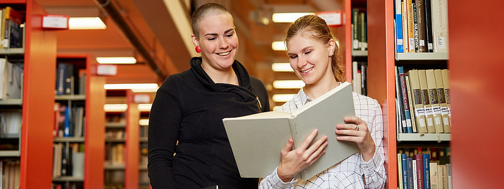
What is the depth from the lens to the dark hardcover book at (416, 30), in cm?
229.9
